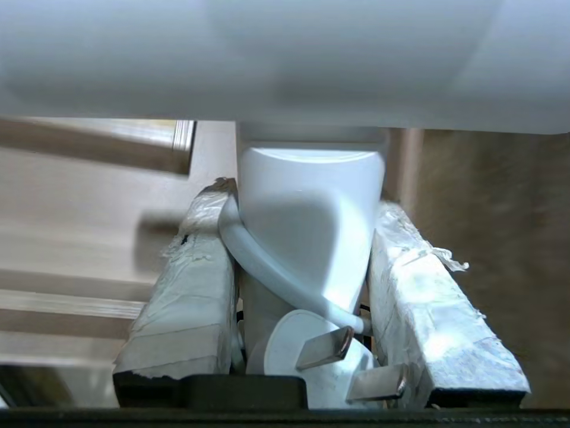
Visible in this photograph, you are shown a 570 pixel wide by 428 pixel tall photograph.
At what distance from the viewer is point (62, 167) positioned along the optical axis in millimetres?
459

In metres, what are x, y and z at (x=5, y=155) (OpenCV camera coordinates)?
(-0.338, -0.071, 0.441)

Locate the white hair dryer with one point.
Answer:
(312, 219)

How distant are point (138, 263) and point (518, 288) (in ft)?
1.410

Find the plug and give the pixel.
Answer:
(322,357)

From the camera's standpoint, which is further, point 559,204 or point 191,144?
point 191,144

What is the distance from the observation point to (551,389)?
35.3 centimetres

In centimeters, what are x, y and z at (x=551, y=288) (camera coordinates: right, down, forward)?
(24.7, 6.9, 36.6)

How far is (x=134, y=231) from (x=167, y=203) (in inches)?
2.16

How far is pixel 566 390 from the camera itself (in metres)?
0.342

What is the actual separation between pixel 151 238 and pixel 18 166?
0.592 ft

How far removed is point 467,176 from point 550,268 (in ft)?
0.502

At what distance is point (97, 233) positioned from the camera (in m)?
0.466

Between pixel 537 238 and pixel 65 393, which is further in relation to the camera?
pixel 65 393

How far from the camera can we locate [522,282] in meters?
0.392

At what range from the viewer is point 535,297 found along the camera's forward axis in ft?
1.242

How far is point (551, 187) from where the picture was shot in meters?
0.374

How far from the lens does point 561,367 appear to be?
348 millimetres
